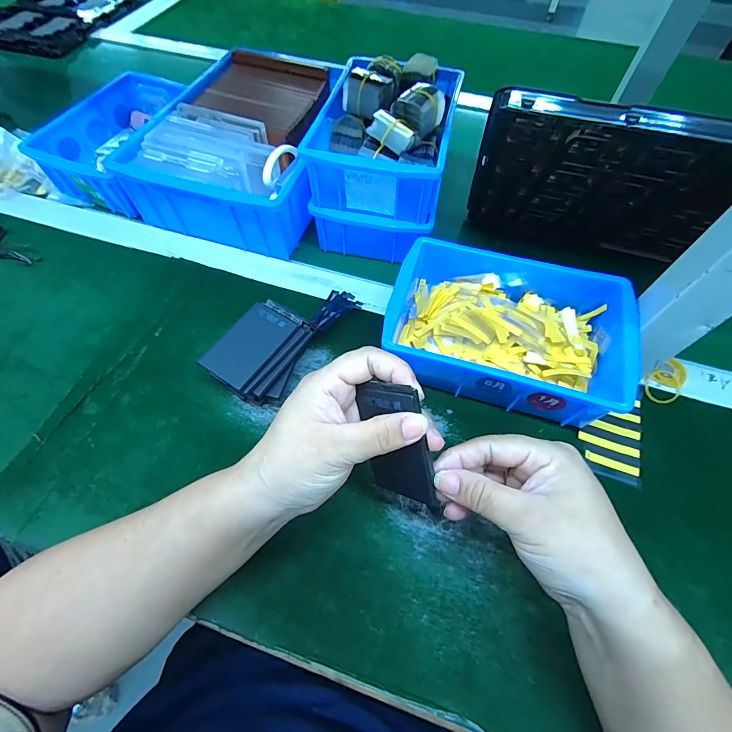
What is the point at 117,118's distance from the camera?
1.722 ft

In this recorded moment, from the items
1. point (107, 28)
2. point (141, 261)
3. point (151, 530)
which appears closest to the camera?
point (151, 530)

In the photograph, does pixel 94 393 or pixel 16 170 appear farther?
pixel 16 170

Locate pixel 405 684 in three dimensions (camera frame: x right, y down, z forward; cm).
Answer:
(2.6, 20.8, 24.5)

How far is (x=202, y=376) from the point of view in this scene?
1.162 ft

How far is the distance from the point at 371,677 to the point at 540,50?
3.270ft

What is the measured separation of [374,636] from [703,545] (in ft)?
0.86

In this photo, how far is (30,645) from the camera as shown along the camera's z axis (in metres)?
0.20

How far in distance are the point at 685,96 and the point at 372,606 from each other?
738 mm

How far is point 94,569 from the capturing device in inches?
8.38

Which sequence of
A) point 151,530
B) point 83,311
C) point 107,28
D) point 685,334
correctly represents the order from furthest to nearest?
point 107,28 → point 83,311 → point 685,334 → point 151,530

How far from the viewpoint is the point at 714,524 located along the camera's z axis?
0.30 m

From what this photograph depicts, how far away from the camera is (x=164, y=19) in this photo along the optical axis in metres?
0.79

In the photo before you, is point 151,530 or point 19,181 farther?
point 19,181

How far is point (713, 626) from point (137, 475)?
44.8 centimetres

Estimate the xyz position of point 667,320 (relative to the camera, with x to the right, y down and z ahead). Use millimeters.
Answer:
(234, -35, 289)

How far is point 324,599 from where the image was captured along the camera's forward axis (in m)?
0.27

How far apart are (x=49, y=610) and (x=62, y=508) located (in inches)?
4.55

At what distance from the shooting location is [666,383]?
35.7 centimetres

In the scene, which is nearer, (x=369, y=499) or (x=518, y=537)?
(x=518, y=537)

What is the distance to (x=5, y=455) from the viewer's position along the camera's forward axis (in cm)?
31.3

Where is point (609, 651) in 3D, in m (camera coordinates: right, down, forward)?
(0.122, 0.144, 0.188)

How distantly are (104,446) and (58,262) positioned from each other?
254 mm
